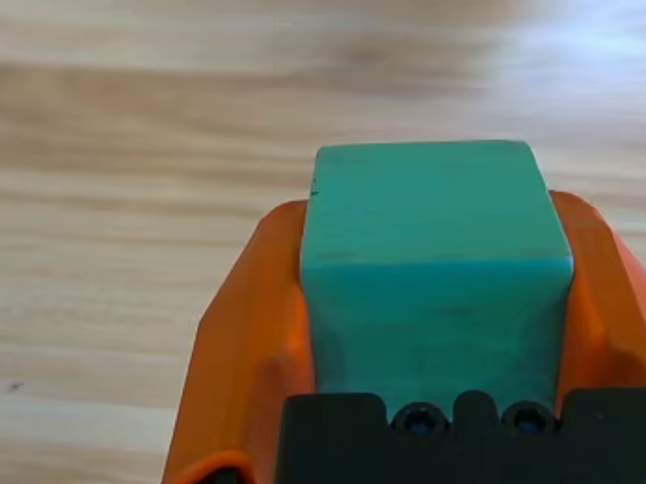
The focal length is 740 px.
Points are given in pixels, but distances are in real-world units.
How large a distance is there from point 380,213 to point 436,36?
0.297 ft

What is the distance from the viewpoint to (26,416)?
0.308 metres

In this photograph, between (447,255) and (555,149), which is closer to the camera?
(447,255)

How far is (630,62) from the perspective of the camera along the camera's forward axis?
0.617 ft

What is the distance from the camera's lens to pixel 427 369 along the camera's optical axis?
0.400 feet

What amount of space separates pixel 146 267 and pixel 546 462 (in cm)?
20.1

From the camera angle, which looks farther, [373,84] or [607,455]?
[373,84]

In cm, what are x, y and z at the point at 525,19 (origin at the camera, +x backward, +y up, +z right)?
(-18.6, 5.9, 5.4)

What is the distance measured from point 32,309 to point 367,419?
224mm

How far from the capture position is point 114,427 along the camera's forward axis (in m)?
0.304

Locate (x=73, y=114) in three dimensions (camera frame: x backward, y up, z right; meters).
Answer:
(-0.224, 0.039, -0.075)

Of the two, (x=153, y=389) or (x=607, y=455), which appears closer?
(x=607, y=455)

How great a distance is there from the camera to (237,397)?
9.5cm

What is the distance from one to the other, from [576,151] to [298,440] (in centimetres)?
15.6

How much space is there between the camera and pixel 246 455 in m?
0.088

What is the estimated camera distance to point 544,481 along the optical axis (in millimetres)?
69

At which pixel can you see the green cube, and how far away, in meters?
(432, 263), 0.110 meters

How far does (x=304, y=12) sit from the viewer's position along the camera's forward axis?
0.638ft
